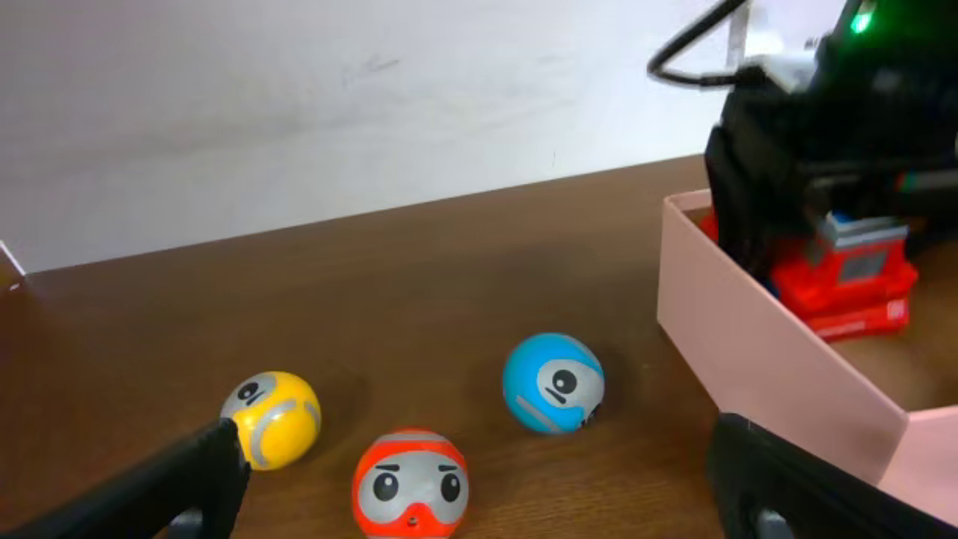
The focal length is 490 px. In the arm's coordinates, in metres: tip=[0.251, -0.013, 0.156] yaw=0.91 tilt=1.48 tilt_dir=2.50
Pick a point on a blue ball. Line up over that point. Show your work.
Blue ball: pixel (554, 379)
Going straight down, the gripper lands: below the picture
Error right in the picture ≈ 0.024 m
Error up in the picture ≈ 0.130 m
Picture right, in the arm's axes = (cos(yaw), sin(yaw)) = (cos(0.91), sin(0.91)) = (0.614, 0.790)
Picture up, in the arm's axes = (-sin(yaw), cos(yaw)) = (-0.790, 0.614)
Move = error right * picture right + error up * picture up = 0.024 * (0.614, 0.790) + 0.130 * (-0.790, 0.614) = (-0.088, 0.099) m
Target = tip + move = (0.251, -0.013) + (-0.088, 0.099) = (0.163, 0.086) m
Length of the move = sqrt((-0.088)^2 + 0.099^2) = 0.132 m
Lined up to begin with (within 0.02 m)? 0.132 >= 0.02, so no
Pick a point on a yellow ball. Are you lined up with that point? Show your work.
Yellow ball: pixel (271, 404)
Going straight down, the gripper lands: below the picture
Error right in the picture ≈ -0.137 m
Error up in the picture ≈ 0.132 m
Picture right, in the arm's axes = (cos(yaw), sin(yaw)) = (cos(0.91), sin(0.91)) = (0.614, 0.790)
Picture up, in the arm's axes = (-sin(yaw), cos(yaw)) = (-0.790, 0.614)
Move = error right * picture right + error up * picture up = -0.137 * (0.614, 0.790) + 0.132 * (-0.790, 0.614) = (-0.188, -0.027) m
Target = tip + move = (0.251, -0.013) + (-0.188, -0.027) = (0.063, -0.040) m
Length of the move = sqrt((-0.188)^2 + (-0.027)^2) = 0.190 m
Lined up (within 0.02 m)? 0.190 >= 0.02, so no
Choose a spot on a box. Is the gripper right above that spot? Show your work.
Box: pixel (849, 397)
Going straight down, the gripper lands: below the picture
Error right in the picture ≈ 0.129 m
Error up in the picture ≈ 0.066 m
Picture right, in the arm's axes = (cos(yaw), sin(yaw)) = (cos(0.91), sin(0.91)) = (0.614, 0.790)
Picture up, in the arm's axes = (-sin(yaw), cos(yaw)) = (-0.790, 0.614)
Move = error right * picture right + error up * picture up = 0.129 * (0.614, 0.790) + 0.066 * (-0.790, 0.614) = (0.027, 0.142) m
Target = tip + move = (0.251, -0.013) + (0.027, 0.142) = (0.278, 0.129) m
Length of the move = sqrt(0.027^2 + 0.142^2) = 0.145 m
Lined up (within 0.02 m)? 0.145 >= 0.02, so no
